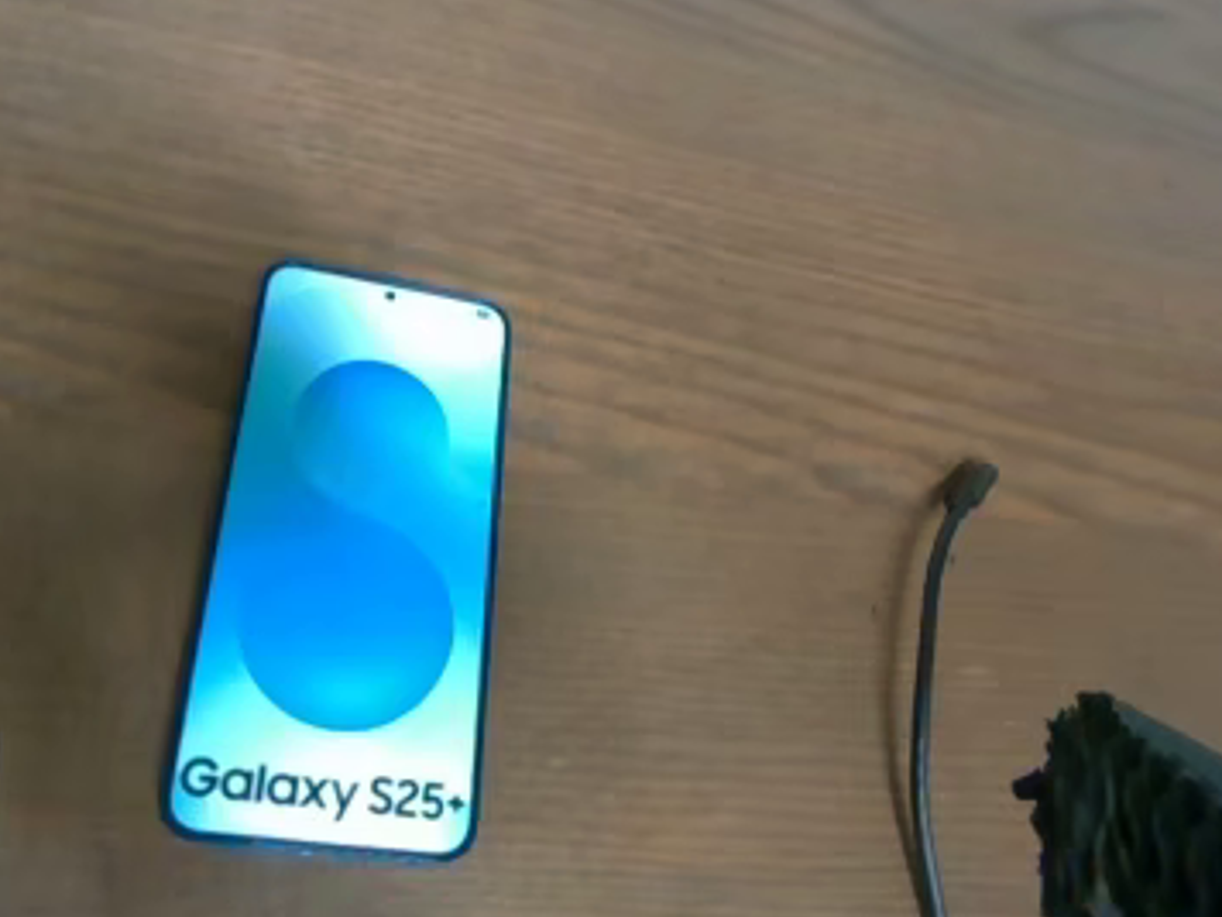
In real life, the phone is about six inches long.
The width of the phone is three inches.
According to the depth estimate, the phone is eleven inches from the camera.
